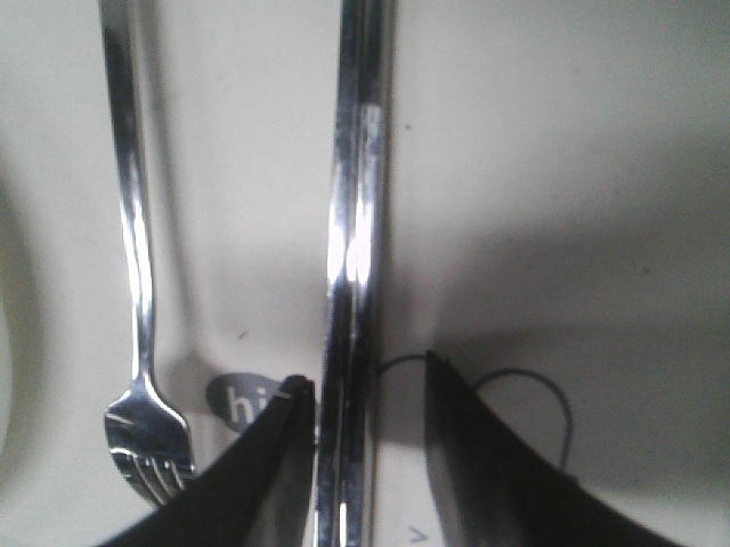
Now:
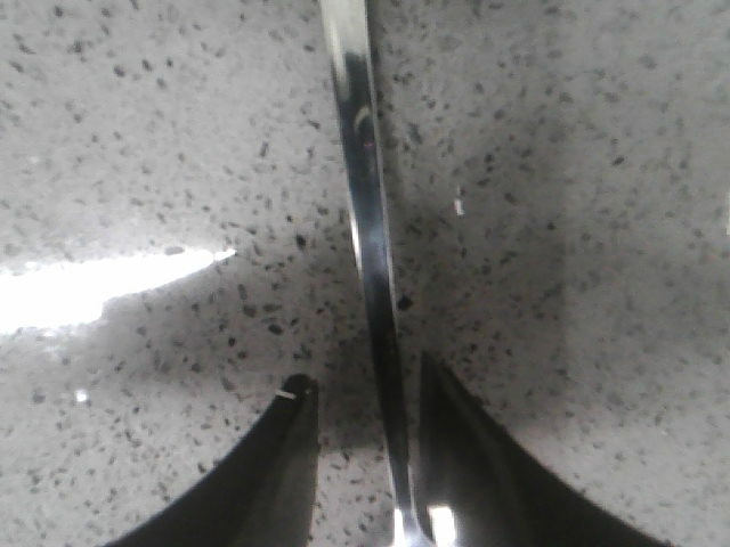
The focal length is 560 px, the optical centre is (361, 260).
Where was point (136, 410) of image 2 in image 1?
out of view
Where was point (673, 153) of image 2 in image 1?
out of view
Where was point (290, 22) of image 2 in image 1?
out of view
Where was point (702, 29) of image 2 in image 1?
out of view
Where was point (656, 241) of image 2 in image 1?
out of view
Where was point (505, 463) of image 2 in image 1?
on the gripper
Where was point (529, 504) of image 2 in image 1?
on the gripper
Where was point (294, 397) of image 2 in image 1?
on the gripper
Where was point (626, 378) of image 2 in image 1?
out of view
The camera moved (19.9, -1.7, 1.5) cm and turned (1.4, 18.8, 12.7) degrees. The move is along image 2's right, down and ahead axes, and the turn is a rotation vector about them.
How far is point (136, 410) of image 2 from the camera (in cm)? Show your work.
Same point in image 1: out of view, so can't triangulate
Depth ≈ 12.7 cm
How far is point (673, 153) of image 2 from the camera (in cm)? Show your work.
Same point in image 1: out of view, so can't triangulate
Depth ≈ 12.5 cm
